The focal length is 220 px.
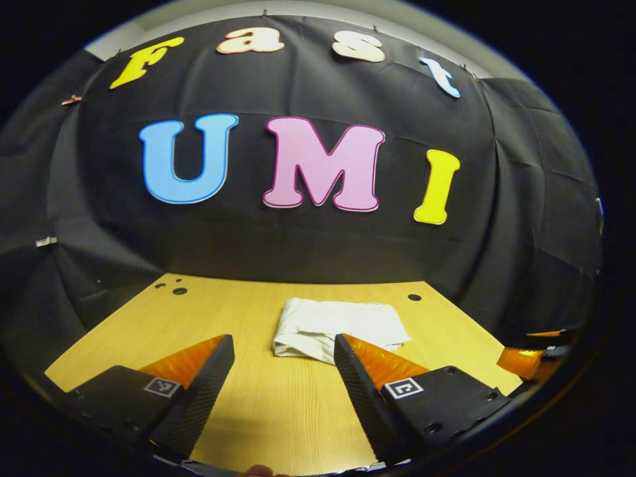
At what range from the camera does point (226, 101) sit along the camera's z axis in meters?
0.434

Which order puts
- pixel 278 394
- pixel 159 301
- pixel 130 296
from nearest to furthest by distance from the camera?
pixel 278 394 < pixel 159 301 < pixel 130 296

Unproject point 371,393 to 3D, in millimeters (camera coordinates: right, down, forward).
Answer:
(30, 82, 72)

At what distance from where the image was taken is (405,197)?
2.075ft

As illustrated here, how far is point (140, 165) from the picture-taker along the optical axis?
44.8 cm

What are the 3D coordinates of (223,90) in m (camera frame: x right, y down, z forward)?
(-0.242, -0.485, 0.416)

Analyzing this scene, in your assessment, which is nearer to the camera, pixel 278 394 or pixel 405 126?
pixel 278 394

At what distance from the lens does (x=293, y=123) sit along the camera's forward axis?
1.617ft

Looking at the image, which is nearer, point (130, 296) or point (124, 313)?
point (124, 313)

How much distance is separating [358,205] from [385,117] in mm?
328

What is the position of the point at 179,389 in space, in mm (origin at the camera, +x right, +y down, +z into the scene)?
(-58, 78, 56)

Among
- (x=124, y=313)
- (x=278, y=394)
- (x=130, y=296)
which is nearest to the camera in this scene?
(x=278, y=394)

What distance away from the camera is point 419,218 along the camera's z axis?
0.672 metres

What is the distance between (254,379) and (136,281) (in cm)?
69.8

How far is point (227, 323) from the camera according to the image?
48.2 cm

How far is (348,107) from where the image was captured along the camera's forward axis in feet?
1.615

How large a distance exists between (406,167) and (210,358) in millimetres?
692

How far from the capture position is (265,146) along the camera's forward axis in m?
0.512

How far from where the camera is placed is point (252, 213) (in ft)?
1.934

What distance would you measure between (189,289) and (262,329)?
334 mm

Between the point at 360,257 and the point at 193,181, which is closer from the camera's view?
the point at 193,181

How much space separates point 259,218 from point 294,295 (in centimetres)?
30.6

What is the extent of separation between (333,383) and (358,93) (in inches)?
32.28
